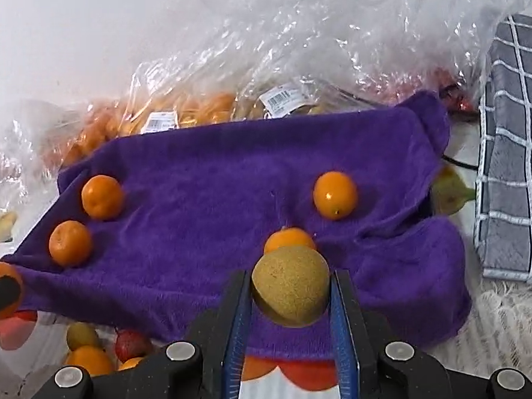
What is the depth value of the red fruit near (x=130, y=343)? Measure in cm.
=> Roughly 19.2 cm from the viewpoint.
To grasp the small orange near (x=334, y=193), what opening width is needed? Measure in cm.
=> Looks like 3.1 cm.
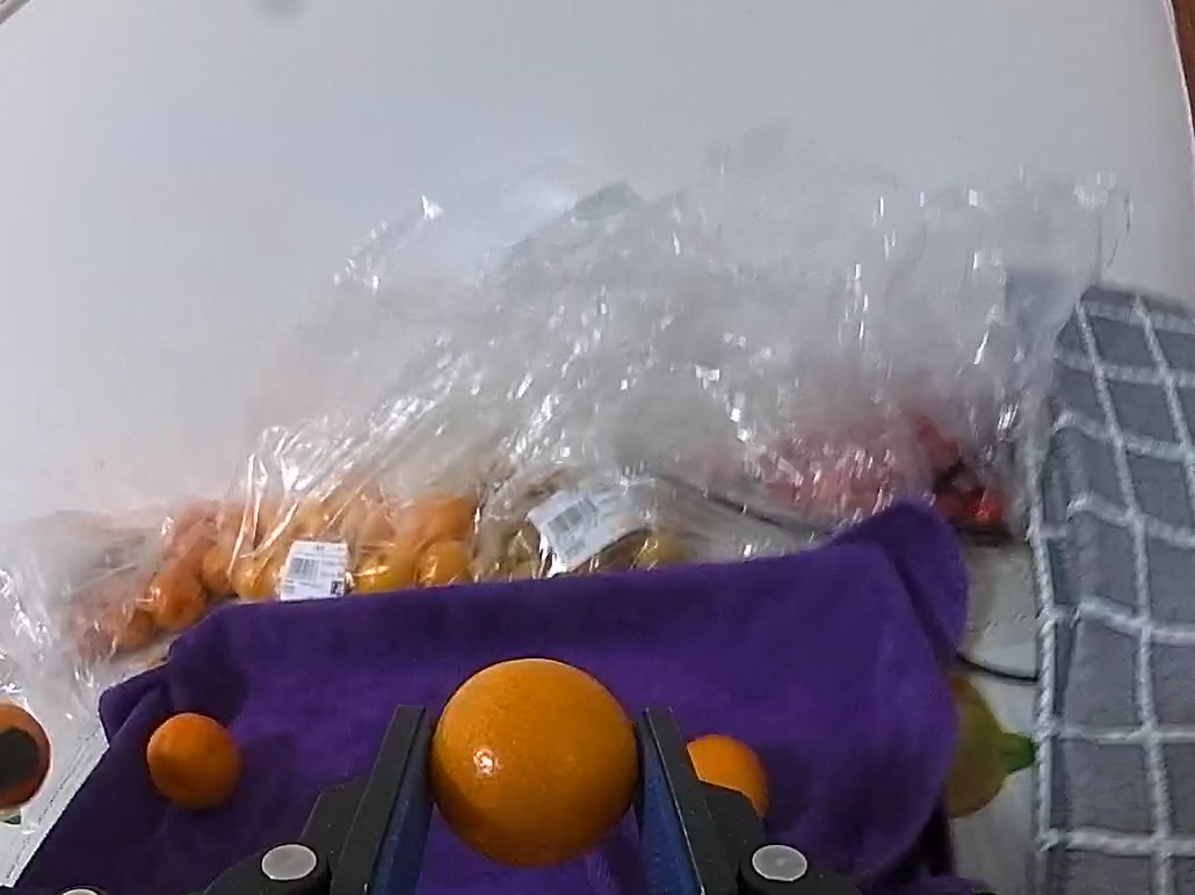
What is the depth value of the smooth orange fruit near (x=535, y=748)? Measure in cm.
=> Roughly 10.2 cm from the viewpoint.
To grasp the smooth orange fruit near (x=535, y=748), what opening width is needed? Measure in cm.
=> Looks like 3.2 cm.
